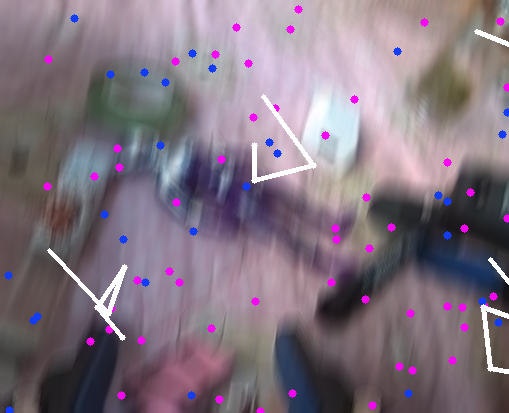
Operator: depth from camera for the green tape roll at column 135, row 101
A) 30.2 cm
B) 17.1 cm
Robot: B) 17.1 cm
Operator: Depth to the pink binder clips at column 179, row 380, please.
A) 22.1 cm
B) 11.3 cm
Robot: B) 11.3 cm
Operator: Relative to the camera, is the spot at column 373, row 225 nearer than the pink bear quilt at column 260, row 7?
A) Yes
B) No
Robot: A) Yes
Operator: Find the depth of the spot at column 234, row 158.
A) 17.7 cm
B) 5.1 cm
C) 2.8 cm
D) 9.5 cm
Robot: A) 17.7 cm
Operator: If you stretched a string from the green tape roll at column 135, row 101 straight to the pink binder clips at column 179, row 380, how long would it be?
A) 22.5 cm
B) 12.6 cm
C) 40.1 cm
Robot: B) 12.6 cm
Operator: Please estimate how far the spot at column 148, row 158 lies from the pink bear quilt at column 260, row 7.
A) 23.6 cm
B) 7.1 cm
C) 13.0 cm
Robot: A) 23.6 cm
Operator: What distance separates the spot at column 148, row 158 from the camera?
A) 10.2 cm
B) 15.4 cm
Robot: B) 15.4 cm
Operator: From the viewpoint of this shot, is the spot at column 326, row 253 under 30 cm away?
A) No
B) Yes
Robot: B) Yes
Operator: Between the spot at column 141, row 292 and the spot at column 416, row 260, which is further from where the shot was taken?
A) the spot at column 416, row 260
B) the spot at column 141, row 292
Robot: A) the spot at column 416, row 260
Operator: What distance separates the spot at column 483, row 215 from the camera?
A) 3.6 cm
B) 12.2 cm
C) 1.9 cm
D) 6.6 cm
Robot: B) 12.2 cm
